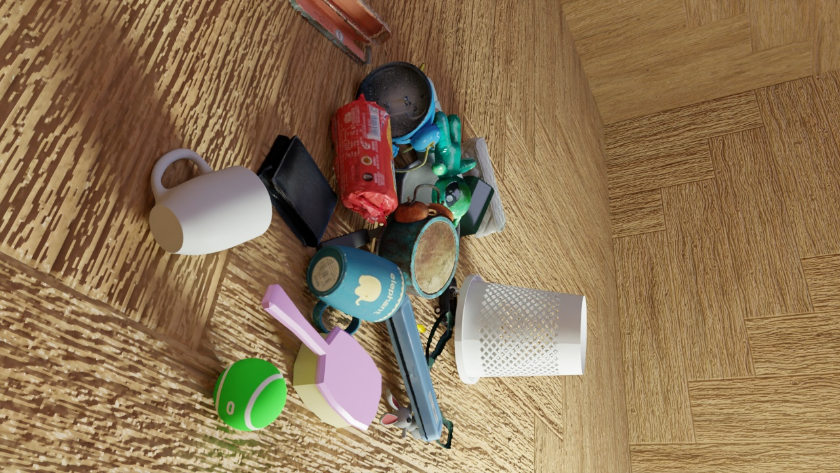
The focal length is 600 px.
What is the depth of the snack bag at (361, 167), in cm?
79.7
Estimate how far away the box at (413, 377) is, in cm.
84.9
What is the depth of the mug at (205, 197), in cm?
54.4
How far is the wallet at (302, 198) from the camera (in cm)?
71.3
